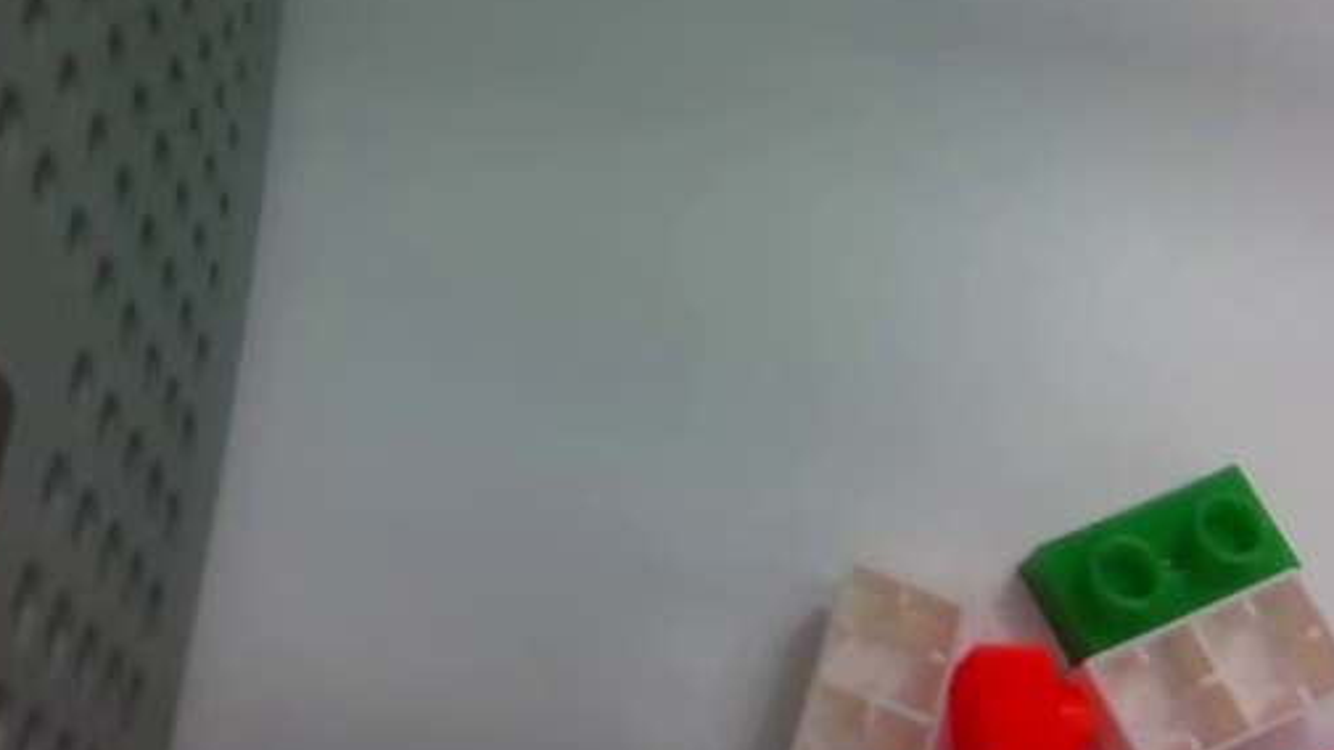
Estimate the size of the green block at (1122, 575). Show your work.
Physical size: about 3.1 cm
Edges: (1042, 610), (1265, 515)
Size in the image = sqrt((1265 - 1042)^2 + (610 - 515)^2) = 242 px
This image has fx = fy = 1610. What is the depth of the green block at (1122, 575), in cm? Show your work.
Distance from the camera = focal length * physical size / size in the image = 1610 * 3.1 / 242 = 20.6 cm
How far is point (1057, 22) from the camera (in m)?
0.26
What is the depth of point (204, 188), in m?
0.19
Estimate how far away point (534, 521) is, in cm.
22.1
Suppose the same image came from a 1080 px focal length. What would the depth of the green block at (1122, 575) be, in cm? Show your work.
Distance from the camera = focal length * physical size / size in the image = 1080 * 3.1 / 242 = 13.8 cm
